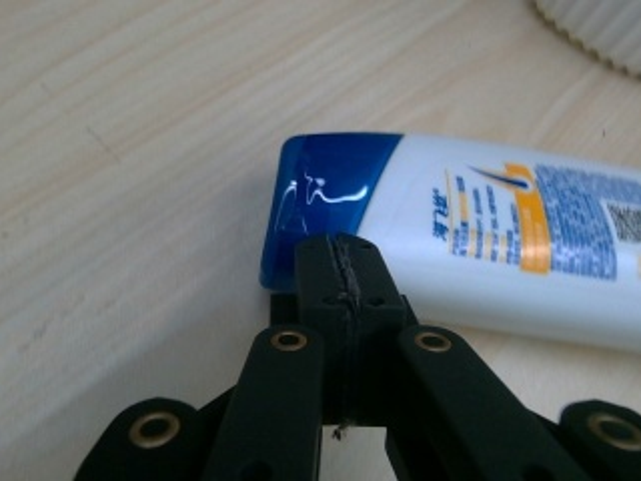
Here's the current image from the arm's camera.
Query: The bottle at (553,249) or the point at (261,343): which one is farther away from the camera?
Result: Farther: the bottle at (553,249)
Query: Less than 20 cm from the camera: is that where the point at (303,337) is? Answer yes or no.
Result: Yes.
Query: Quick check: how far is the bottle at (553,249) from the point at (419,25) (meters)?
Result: I'd say 0.124 m.
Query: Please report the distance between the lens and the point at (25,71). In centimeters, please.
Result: Maybe 15.1 cm.
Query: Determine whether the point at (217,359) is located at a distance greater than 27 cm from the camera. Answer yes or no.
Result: No.
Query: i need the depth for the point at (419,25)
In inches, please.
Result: Around 7.6 in.
